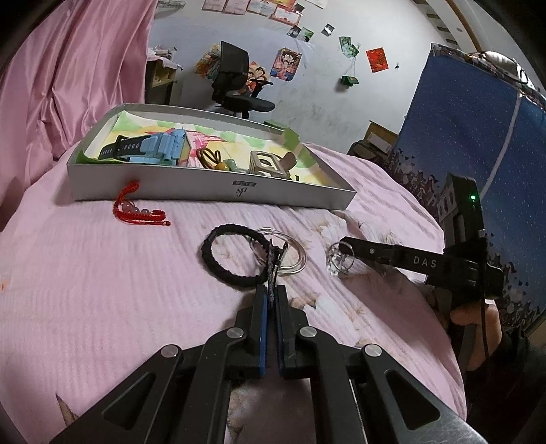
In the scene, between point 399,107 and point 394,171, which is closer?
point 394,171

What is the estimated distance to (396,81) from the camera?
184.0cm

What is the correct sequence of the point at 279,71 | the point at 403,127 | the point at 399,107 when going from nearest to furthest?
the point at 403,127 < the point at 279,71 < the point at 399,107

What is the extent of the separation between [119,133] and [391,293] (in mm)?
395

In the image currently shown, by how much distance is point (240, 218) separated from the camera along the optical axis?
0.577 feet

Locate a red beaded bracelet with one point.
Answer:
(140,211)

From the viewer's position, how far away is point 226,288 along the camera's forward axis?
0.108 m

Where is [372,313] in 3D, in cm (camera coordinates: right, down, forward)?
(7.9, 5.8, 14.0)

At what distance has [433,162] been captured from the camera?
93.3 cm

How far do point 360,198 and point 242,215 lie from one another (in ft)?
0.991

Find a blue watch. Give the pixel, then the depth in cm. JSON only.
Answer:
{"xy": [160, 147], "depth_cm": 14.4}

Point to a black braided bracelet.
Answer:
(232, 254)

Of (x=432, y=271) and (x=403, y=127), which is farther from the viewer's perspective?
(x=403, y=127)

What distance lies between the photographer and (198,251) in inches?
4.92

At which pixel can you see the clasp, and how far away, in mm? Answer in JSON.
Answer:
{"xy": [333, 265], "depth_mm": 177}

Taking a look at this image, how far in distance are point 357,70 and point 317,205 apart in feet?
8.472

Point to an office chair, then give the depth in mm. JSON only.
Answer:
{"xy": [235, 82], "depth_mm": 1319}

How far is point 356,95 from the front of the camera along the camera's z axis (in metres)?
1.955

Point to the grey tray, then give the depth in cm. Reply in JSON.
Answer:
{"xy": [212, 191], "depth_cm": 17.9}

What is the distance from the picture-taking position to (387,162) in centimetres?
131.1

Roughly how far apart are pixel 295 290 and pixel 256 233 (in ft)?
0.175

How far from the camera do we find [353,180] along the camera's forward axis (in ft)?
1.447

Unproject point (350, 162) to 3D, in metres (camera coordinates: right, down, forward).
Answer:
(0.243, -0.225, 0.569)
